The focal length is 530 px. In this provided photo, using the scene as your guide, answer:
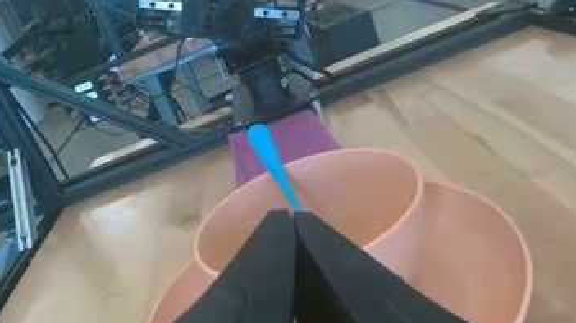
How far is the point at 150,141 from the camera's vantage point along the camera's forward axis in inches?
33.90

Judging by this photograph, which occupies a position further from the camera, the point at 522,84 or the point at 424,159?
the point at 522,84

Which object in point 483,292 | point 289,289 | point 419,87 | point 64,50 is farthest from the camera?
point 64,50

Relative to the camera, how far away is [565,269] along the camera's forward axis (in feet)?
1.11

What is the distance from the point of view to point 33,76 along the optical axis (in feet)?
2.46

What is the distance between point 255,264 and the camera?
0.08m

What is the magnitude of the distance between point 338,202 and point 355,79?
40.9 centimetres

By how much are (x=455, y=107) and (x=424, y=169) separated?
0.456 ft

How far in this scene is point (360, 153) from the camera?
0.39m

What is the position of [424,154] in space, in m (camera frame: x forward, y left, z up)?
(0.542, -0.133, 0.007)

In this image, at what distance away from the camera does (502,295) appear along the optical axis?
1.032 ft

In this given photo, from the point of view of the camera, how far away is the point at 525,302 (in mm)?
280

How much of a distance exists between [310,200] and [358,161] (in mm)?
50

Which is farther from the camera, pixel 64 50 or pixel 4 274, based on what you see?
pixel 64 50

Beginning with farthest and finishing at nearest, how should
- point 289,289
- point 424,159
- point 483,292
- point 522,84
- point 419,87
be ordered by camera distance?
1. point 419,87
2. point 522,84
3. point 424,159
4. point 483,292
5. point 289,289

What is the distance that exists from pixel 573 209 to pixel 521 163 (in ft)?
0.27

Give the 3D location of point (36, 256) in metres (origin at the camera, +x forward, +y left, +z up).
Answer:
(0.668, 0.326, -0.124)

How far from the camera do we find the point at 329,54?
2425mm

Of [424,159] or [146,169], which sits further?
[146,169]

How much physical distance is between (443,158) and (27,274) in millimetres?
501

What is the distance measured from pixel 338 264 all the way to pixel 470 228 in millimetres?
331

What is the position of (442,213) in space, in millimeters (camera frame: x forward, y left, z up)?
(417, -116, -40)

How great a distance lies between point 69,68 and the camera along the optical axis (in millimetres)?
2204
